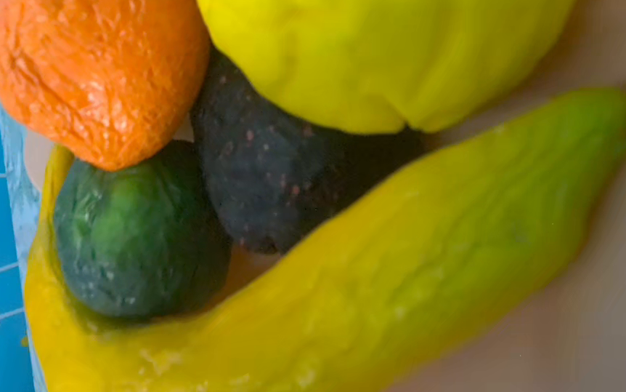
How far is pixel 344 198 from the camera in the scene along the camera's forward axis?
0.324 feet

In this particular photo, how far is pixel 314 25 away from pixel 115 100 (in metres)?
0.050

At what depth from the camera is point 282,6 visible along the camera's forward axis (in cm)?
7.1

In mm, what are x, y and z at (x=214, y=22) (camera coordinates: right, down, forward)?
(-17, -28, 79)

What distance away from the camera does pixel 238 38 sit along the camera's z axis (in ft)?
0.255

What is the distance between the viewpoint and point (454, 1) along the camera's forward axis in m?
0.070

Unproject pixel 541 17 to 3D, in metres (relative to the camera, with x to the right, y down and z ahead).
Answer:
(0.031, -0.024, 0.074)

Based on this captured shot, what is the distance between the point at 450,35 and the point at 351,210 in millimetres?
33

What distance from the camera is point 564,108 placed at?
0.264 ft

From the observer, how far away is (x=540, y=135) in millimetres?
81

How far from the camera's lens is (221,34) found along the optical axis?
80 mm

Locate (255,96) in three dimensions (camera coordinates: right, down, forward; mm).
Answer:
(-11, -19, 95)

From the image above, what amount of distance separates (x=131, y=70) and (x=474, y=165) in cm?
6.7

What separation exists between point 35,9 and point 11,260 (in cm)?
63.8

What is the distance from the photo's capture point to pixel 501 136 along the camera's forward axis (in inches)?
3.29

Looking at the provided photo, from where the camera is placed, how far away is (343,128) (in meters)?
0.089
